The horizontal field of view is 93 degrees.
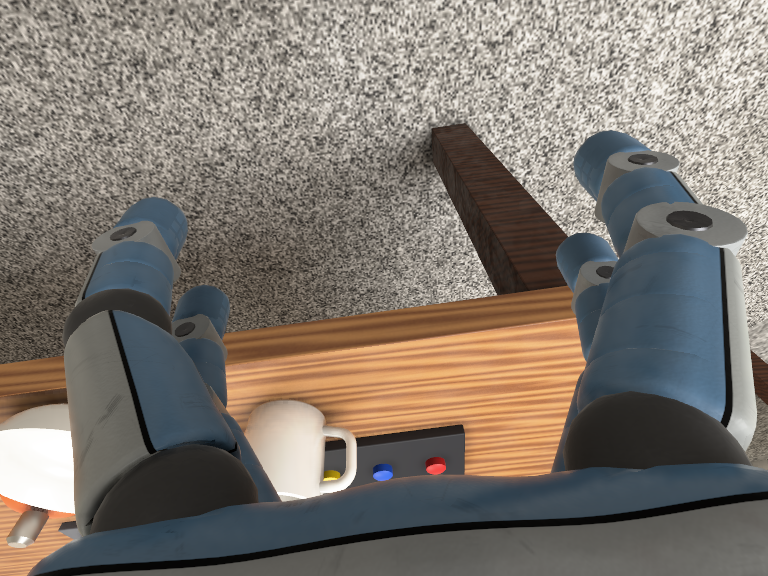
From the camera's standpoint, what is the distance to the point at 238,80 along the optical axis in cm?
86.5

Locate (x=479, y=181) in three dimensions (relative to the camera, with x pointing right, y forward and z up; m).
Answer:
(0.172, 0.663, 0.192)

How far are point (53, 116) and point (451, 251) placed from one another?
1.103 m

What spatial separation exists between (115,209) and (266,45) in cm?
62.9

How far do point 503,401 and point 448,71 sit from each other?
79.0cm

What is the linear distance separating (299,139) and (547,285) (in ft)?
2.533

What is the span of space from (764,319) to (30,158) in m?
2.553

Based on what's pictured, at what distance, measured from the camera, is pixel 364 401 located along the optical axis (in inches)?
16.46

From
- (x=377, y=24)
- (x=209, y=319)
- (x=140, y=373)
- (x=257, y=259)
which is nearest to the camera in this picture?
(x=140, y=373)

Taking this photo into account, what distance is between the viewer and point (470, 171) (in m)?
0.704

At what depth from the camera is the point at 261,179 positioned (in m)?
1.013

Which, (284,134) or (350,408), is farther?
(284,134)

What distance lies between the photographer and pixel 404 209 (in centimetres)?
109.4

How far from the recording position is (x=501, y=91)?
91.4cm

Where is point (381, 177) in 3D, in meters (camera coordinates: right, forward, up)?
(-0.007, 1.030, 0.310)

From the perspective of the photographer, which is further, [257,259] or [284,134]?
[257,259]

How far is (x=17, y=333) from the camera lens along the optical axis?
129.6cm

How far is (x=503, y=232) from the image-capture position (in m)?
0.521

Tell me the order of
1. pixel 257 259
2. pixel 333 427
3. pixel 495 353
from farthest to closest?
pixel 257 259
pixel 333 427
pixel 495 353

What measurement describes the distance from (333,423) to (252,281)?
88.5 cm

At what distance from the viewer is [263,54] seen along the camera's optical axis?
0.836 meters

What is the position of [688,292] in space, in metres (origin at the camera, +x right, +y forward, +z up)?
(0.046, 0.056, -0.001)

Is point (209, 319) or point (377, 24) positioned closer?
point (209, 319)
